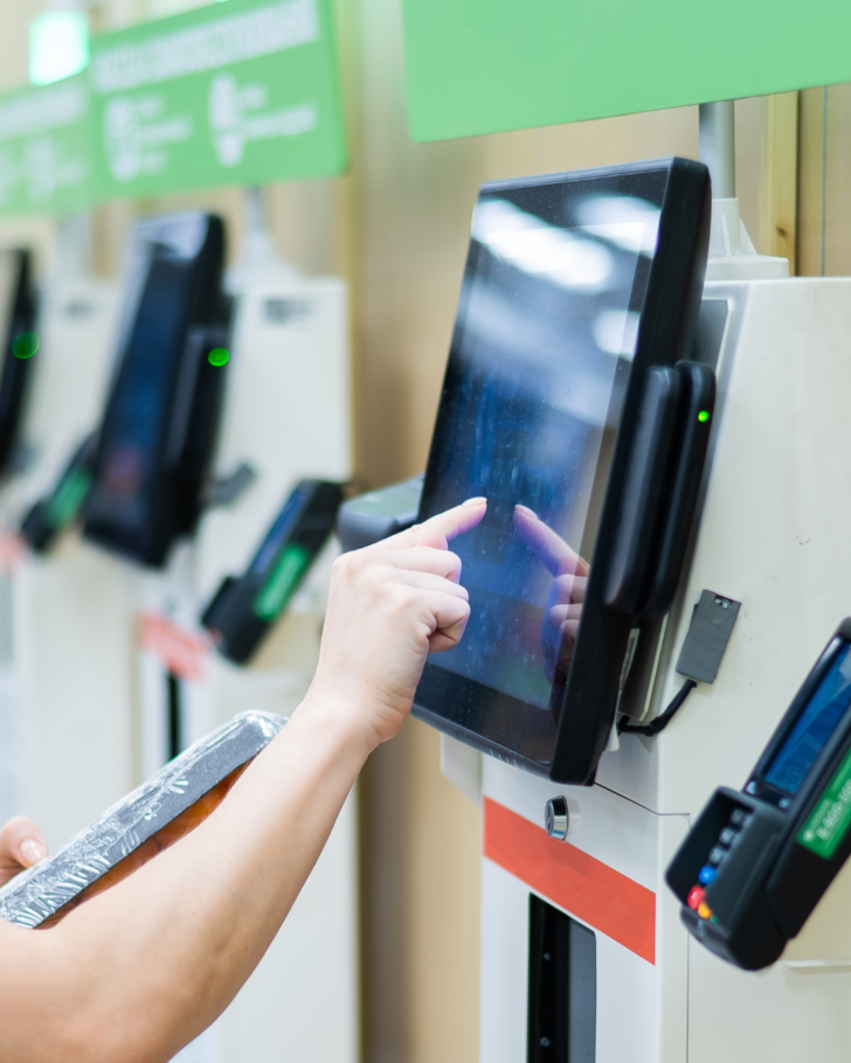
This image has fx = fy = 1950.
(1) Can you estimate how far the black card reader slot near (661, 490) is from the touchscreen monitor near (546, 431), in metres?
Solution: approx. 0.120 metres
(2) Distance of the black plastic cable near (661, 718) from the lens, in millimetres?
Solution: approx. 1227 millimetres
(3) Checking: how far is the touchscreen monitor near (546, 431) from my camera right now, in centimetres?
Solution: approx. 127.6 centimetres
